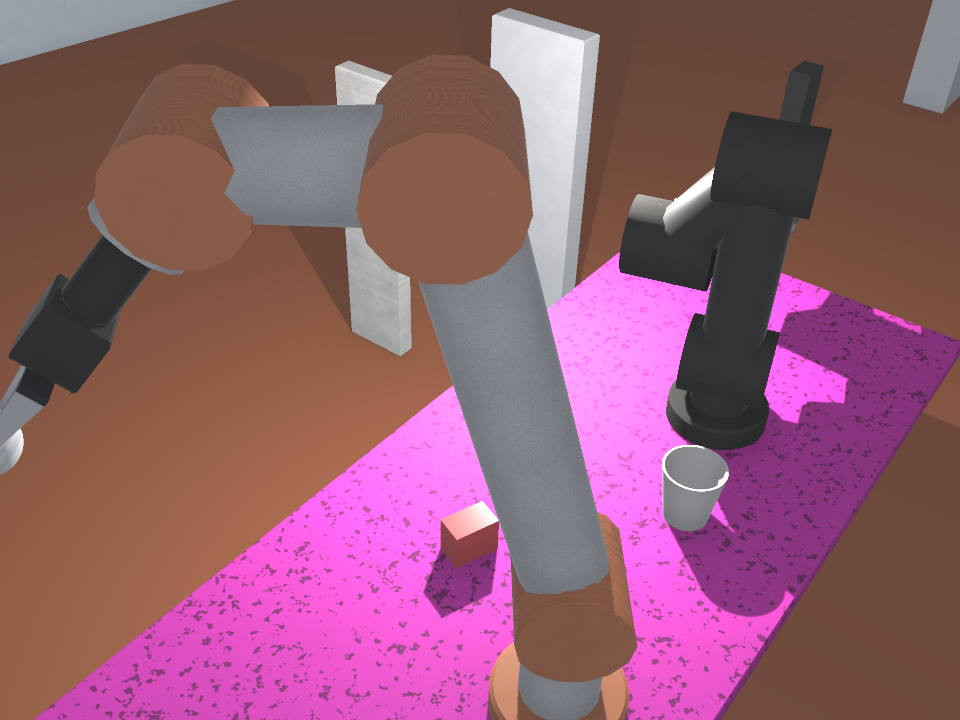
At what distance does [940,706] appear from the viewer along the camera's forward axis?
1.802m

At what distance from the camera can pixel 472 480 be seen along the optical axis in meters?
1.312

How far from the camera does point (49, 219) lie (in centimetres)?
299.3

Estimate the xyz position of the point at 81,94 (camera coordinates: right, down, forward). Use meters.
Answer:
(-1.410, -0.940, 3.658)

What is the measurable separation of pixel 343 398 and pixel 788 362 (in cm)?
117.8

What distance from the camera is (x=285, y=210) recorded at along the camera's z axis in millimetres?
697

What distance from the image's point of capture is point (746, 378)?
4.272ft

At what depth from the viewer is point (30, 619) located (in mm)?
1898

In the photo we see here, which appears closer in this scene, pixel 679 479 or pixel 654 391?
pixel 679 479

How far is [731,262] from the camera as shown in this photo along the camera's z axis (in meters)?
1.221

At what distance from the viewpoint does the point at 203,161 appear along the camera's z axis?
68.8 centimetres

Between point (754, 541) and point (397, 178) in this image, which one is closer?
point (397, 178)

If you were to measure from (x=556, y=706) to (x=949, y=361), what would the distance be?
887 millimetres

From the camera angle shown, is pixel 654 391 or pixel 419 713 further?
pixel 654 391

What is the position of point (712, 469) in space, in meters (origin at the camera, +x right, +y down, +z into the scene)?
(0.282, 0.133, 1.253)

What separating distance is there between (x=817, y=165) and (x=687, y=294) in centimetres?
55.7

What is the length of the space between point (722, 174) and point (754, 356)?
0.267m
